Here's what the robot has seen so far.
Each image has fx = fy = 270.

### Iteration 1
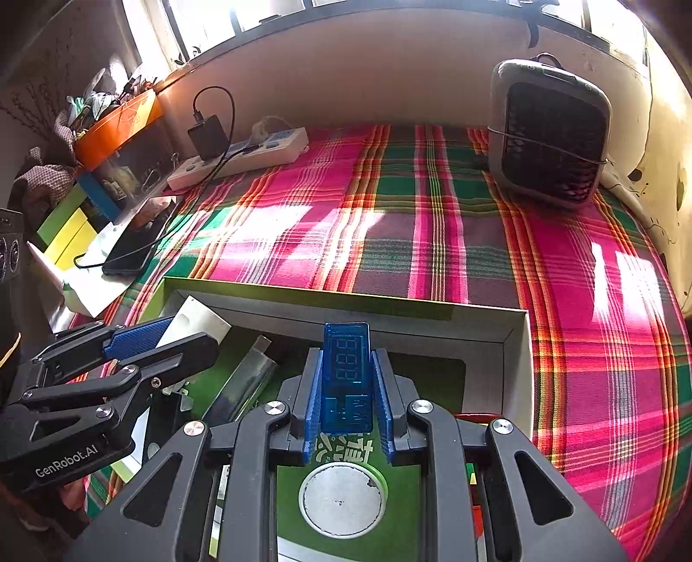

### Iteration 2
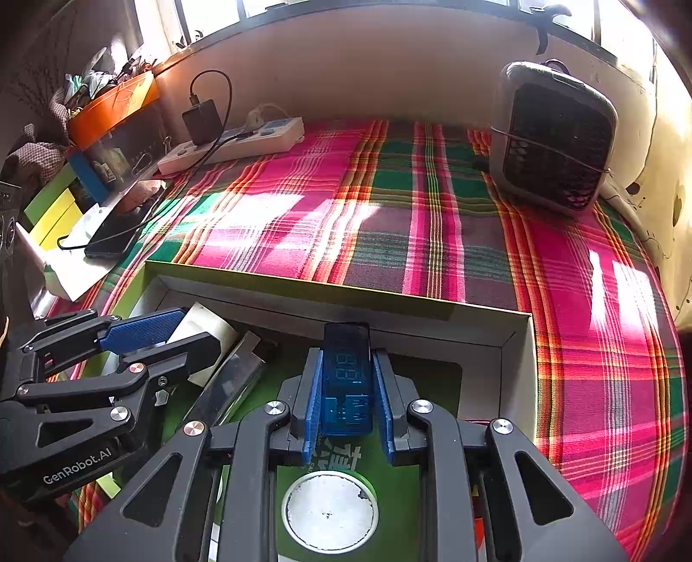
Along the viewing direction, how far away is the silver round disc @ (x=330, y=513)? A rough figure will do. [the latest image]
7 cm

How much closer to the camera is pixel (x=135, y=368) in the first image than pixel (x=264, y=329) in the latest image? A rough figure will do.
7 cm

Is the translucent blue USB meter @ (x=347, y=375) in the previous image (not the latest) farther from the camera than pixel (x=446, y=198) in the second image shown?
no

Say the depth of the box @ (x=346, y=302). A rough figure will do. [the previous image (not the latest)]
14 cm

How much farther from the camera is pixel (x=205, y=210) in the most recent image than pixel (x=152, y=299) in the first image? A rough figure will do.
8 cm

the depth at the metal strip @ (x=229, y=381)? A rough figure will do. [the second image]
12 cm

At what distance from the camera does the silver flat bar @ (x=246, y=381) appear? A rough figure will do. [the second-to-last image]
14 cm

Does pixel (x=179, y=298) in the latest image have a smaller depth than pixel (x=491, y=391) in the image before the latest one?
no

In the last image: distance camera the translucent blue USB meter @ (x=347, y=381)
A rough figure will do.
11 cm

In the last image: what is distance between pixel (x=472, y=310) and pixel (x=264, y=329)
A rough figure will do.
11 cm

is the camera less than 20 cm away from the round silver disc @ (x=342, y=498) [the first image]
yes

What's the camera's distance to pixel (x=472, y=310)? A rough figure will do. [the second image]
11 cm

